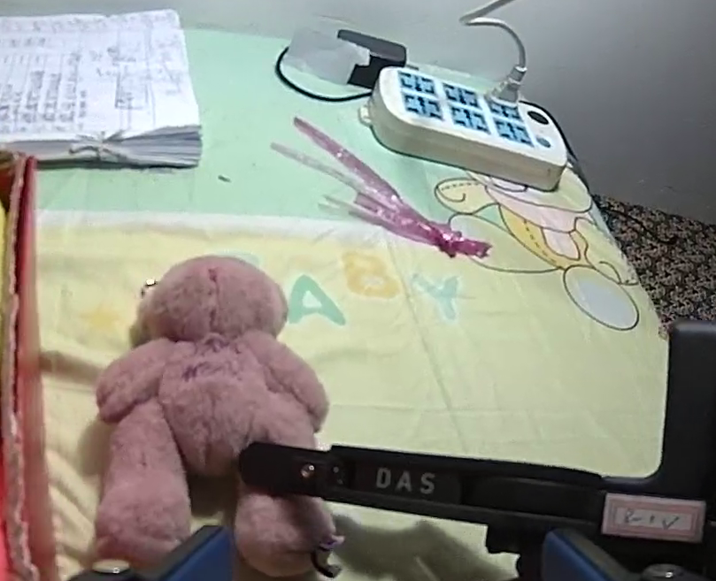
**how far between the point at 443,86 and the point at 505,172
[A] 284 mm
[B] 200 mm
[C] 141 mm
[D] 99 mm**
D

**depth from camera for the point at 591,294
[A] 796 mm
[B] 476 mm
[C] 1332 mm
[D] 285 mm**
B

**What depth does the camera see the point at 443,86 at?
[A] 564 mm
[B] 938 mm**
A

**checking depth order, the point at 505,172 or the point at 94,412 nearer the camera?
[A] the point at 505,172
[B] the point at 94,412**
B

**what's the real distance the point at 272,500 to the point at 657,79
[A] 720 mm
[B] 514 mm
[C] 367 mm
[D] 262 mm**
A

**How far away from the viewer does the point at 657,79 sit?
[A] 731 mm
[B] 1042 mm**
A

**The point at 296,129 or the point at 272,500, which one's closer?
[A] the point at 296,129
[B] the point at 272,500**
B

